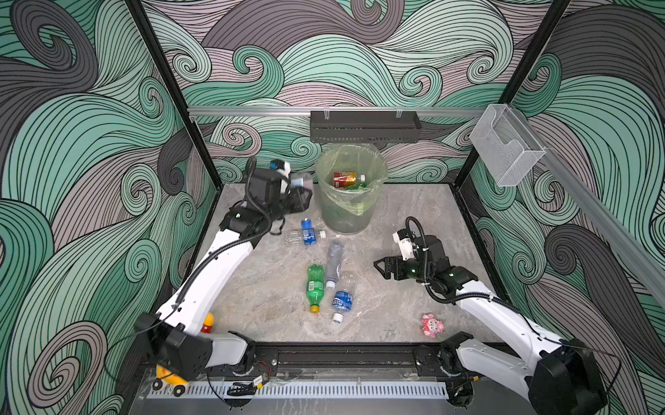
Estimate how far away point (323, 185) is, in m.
0.845
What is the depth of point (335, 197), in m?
0.846
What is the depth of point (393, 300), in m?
0.876
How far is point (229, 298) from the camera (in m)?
0.881
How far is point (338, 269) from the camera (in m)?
0.897
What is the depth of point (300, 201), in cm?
64.4
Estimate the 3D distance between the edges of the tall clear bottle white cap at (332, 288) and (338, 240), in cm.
18.9
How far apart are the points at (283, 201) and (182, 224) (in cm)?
59.3
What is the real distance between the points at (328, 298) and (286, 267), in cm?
19.2
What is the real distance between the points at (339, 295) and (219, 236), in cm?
48.2
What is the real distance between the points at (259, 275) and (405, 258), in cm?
53.4
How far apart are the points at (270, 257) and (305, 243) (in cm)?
14.8
